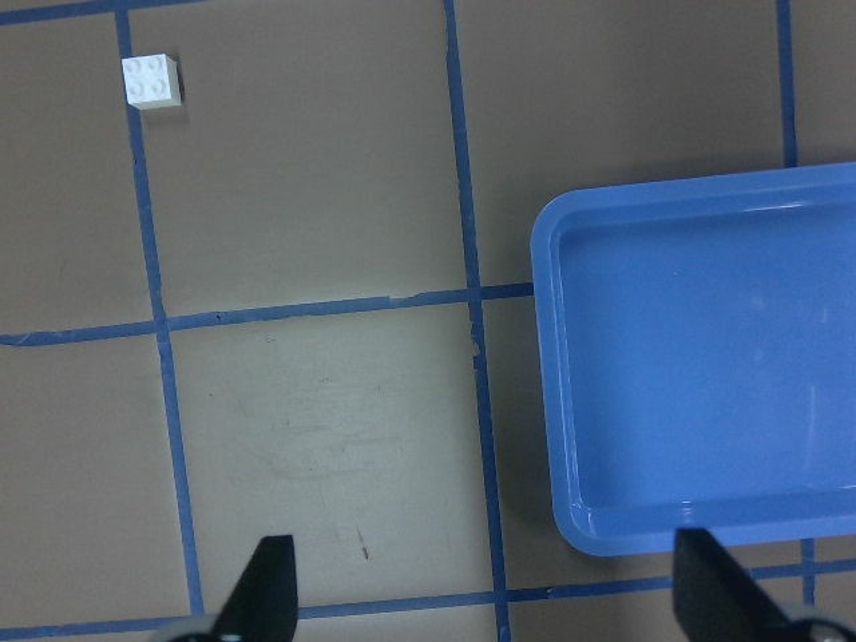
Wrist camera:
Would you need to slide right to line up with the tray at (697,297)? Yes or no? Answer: Yes
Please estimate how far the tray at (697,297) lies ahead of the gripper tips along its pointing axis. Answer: 12.3 inches
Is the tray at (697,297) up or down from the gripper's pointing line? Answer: Up
